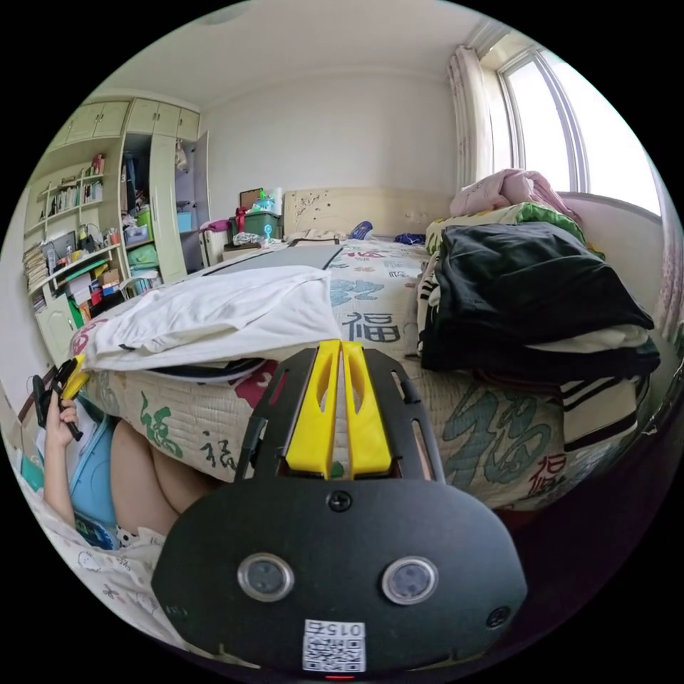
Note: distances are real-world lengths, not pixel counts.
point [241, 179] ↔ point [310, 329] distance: 160.8 inches
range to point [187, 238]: 114.2 inches
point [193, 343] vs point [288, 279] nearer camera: Point [193, 343]
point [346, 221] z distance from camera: 110.5 inches
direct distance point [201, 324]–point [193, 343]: 1.5 inches
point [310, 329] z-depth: 13.9 inches
